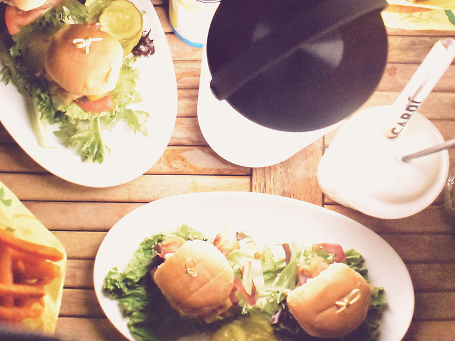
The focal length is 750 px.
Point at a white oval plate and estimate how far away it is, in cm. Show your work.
Location: (268, 231)
Opposite edges: (101, 244), (411, 297)
Size in pixels = √((411 − 101)² + (297 − 244)²) = 314 px
Real size ≈ 29.7 cm
Distance = focal length × real size / size in pixels = 750 × 29.7 / 314 = 70.9 cm
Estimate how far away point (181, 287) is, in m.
0.68
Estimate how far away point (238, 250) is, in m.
0.71
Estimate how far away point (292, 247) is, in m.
0.71
